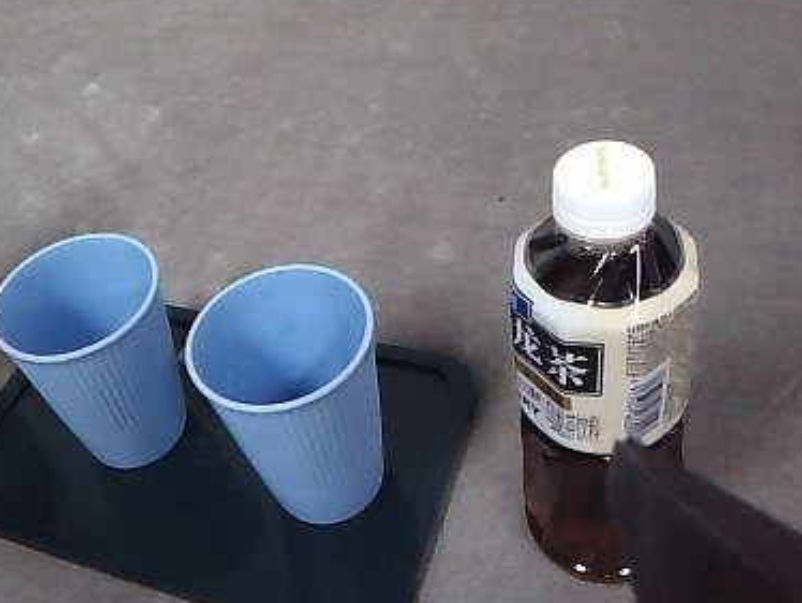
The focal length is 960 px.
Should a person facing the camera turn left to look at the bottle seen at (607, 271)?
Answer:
yes
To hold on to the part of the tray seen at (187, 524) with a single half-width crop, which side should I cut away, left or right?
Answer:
right
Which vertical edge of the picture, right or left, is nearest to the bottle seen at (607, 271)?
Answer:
right
